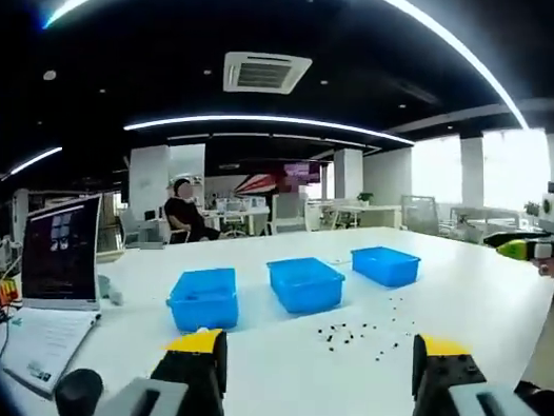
Looking at this photo, what's the depth of the surface at (303, 216)? Use millimeters.
Answer:
2786 mm
Straight-line distance, the surface at (278, 408) to the surface at (264, 408)? Use millimeters.
Answer:
14 mm
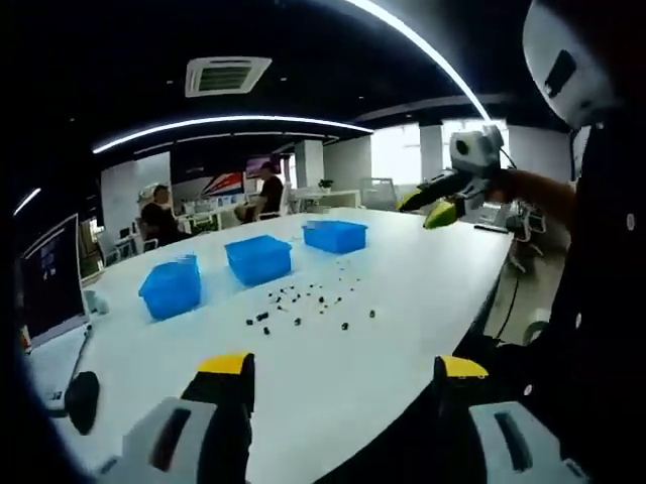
Looking at this photo, what's the depth of the surface at (482, 173)? Use millimeters.
Answer:
229 mm
Straight-line distance, the surface at (193, 198) to the surface at (422, 89)? Use millimeters.
Answer:
5405 mm
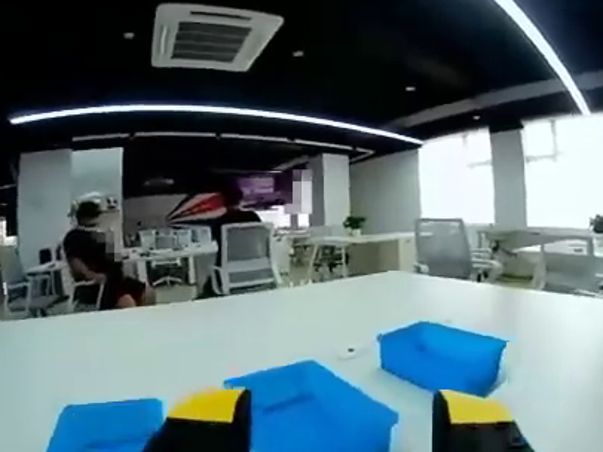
Looking at this photo, what's the depth of the surface at (336, 188)? Use millimeters.
Answer:
5484 mm
Straight-line distance, the surface at (348, 418) to the surface at (110, 125)? Use millimeters.
Answer:
4795 mm
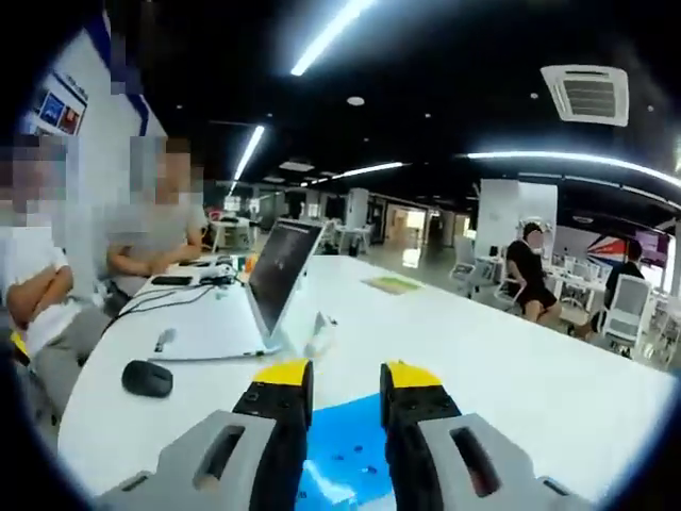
Looking at this photo, what's the depth of the surface at (217, 336)? Use millimeters.
Answer:
375 mm
Straight-line distance, the surface at (255, 103) to the surface at (403, 75)? Use millimeters.
Answer:
2071 mm
